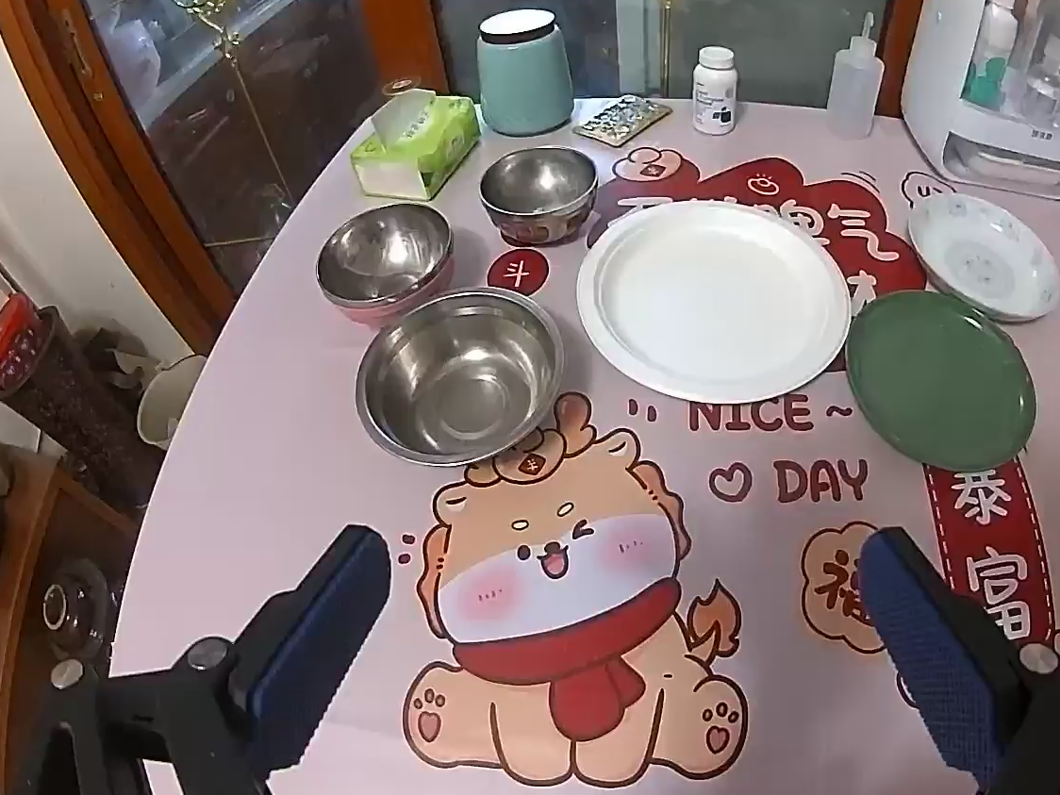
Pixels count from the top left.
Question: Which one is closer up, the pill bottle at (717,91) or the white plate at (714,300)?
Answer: That's the white plate.

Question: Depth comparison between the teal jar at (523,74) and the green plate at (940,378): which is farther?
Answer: I'd go with the teal jar.

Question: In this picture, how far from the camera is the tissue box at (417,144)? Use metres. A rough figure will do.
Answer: The camera is 0.57 m from the tissue box at (417,144).

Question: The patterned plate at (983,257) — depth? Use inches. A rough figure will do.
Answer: Around 20 in.

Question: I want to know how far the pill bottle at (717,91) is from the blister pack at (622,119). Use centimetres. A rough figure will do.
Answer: My estimate is 12 cm.

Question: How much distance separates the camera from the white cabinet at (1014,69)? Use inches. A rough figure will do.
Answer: The depth is 19 in.

